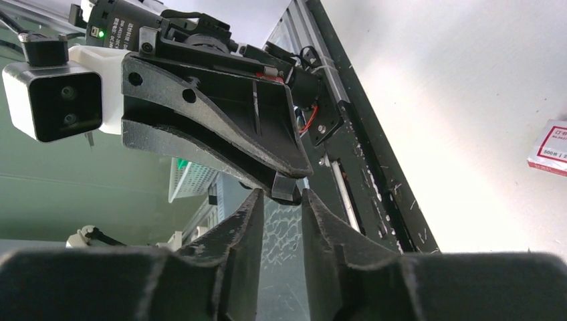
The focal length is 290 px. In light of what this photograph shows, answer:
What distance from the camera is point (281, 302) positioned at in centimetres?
47.7

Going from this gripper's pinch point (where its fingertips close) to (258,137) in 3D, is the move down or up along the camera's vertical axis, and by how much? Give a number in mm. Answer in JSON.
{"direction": "up", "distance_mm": 30}

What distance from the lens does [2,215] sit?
1.330m

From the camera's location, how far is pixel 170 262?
37mm

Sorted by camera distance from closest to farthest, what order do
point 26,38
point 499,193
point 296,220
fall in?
point 26,38 < point 499,193 < point 296,220

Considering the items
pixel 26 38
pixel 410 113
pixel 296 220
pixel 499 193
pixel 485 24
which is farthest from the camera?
pixel 296 220

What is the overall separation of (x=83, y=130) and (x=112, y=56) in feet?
0.170

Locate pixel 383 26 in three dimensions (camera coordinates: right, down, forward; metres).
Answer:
(0.143, -0.197, 0.418)

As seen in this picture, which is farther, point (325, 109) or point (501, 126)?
point (325, 109)

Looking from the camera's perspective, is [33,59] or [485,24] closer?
[33,59]

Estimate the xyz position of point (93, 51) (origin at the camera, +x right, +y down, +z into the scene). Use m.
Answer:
(-0.125, -0.071, 0.184)

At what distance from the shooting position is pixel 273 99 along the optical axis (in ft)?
0.643

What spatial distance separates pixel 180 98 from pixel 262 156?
6.1 centimetres

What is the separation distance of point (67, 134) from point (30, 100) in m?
0.029

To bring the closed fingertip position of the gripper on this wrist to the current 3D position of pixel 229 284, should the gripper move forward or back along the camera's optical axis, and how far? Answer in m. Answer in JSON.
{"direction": "back", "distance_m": 0.093}

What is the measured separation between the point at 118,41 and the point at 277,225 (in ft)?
1.304

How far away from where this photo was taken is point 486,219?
0.853 ft

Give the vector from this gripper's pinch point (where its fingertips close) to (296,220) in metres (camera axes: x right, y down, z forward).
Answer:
(0.020, 0.084, 0.342)

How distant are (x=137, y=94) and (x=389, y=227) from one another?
0.978 ft

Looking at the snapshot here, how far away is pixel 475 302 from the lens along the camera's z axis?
31 mm

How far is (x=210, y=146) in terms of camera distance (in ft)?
0.560

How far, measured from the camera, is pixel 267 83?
0.625ft

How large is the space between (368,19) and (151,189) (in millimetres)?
1365

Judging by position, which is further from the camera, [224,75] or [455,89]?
[455,89]

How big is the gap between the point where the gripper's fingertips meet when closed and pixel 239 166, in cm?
3.1

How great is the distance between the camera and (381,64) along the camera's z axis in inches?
16.08

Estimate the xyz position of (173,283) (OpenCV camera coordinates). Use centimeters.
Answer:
(-1.5, 1.6, 3.8)
